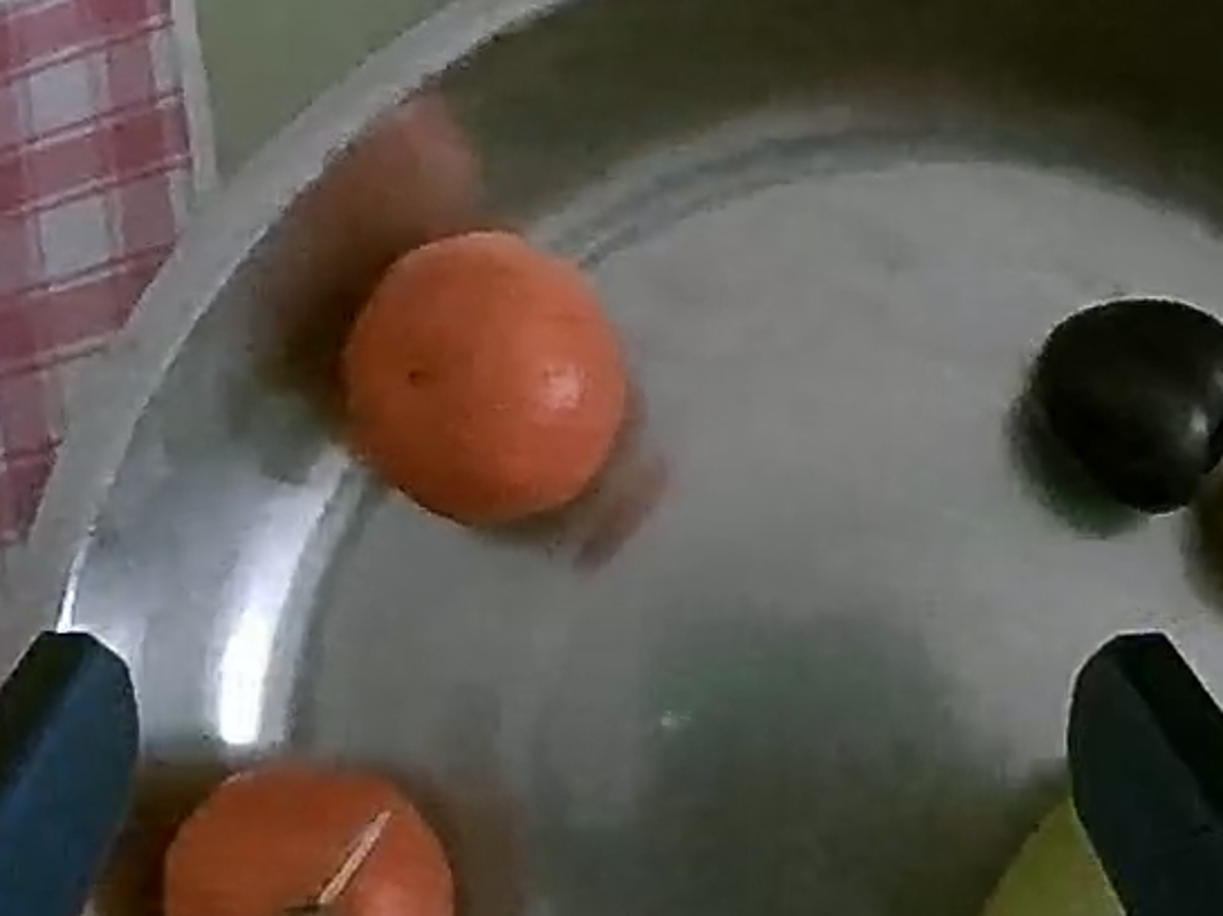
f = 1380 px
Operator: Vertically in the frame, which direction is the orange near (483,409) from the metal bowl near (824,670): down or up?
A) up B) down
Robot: A
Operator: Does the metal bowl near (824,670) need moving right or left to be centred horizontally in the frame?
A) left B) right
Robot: A
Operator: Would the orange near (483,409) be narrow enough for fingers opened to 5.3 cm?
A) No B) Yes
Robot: B
